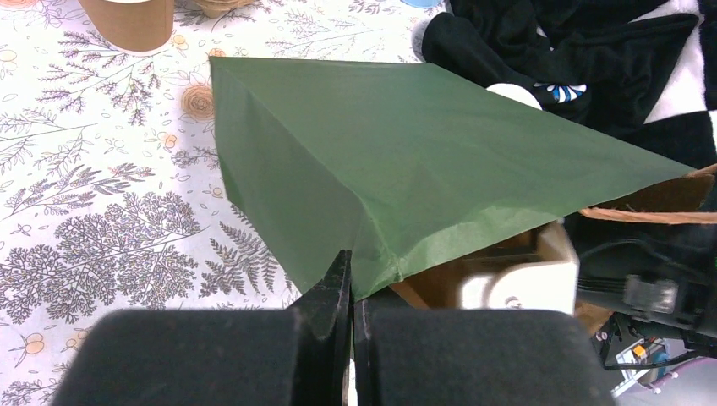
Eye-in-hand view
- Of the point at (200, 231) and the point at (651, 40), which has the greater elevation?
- The point at (651, 40)
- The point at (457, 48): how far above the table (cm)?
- Around 4.4 cm
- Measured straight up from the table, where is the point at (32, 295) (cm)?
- Around 0.0 cm
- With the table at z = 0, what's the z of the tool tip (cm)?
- Around 22.5 cm
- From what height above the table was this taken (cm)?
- Around 36.5 cm
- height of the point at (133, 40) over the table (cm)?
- Around 3.1 cm
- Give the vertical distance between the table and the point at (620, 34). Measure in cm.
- Around 13.2 cm
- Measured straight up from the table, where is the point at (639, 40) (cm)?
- Around 14.3 cm
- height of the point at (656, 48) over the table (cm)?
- Around 14.9 cm
